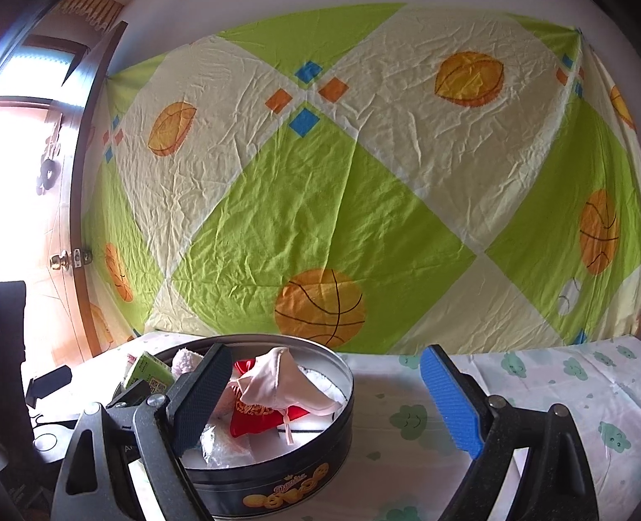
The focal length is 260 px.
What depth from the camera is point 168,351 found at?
0.964 feet

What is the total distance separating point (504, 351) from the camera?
345mm

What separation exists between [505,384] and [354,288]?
0.27 m

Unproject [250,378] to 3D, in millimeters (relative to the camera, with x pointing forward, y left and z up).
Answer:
(200, 61, -101)

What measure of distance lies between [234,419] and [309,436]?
74 mm

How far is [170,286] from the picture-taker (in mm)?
462

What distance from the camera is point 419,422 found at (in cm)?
23.2

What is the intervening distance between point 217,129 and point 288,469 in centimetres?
48.5

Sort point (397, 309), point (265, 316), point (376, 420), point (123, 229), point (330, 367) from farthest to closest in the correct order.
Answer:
point (123, 229) > point (265, 316) > point (397, 309) > point (330, 367) > point (376, 420)

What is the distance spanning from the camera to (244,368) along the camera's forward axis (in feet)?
0.90

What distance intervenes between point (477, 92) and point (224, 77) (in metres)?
0.45

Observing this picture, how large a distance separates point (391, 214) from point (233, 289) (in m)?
0.28

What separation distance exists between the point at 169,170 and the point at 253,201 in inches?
8.59

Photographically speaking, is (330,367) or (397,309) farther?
(397,309)

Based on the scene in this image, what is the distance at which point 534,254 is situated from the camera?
315 millimetres

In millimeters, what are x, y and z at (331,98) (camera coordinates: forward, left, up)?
(338, -16, 249)

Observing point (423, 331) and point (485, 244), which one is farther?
point (423, 331)

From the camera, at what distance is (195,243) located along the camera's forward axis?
425 mm

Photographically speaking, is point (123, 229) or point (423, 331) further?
point (123, 229)

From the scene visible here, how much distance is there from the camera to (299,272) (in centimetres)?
38.3

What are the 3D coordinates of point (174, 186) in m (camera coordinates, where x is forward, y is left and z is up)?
(0.425, 0.282, 0.147)

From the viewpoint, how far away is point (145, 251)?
46.8 cm

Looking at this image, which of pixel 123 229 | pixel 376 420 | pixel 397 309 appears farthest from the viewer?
pixel 123 229
